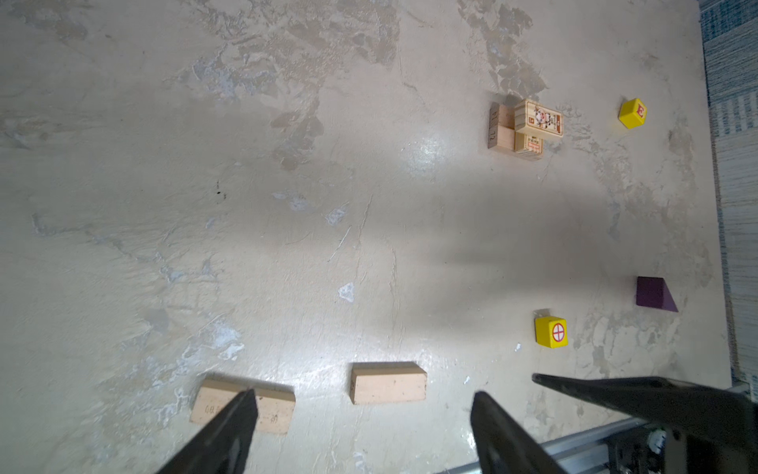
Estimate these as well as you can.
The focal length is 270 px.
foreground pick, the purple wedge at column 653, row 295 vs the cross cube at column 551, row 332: The cross cube.
